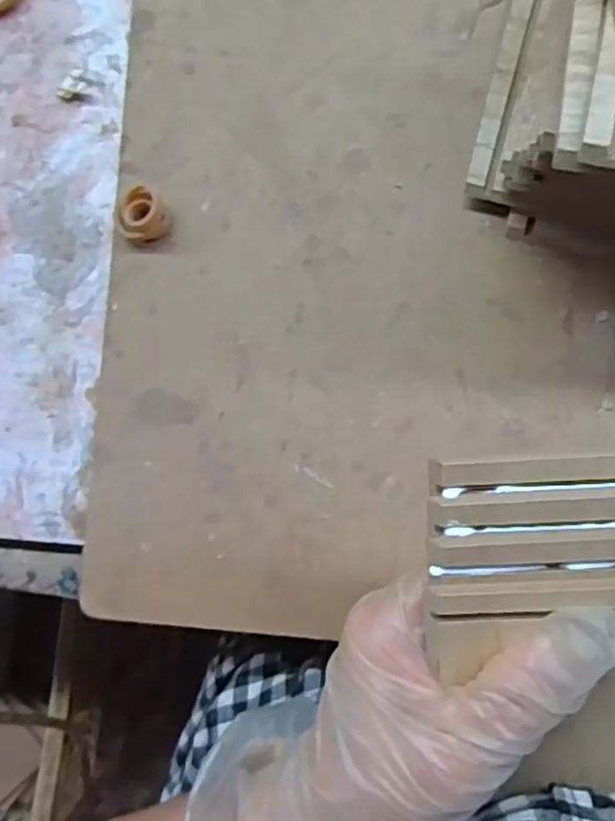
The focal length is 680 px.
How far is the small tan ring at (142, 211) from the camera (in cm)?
28.3
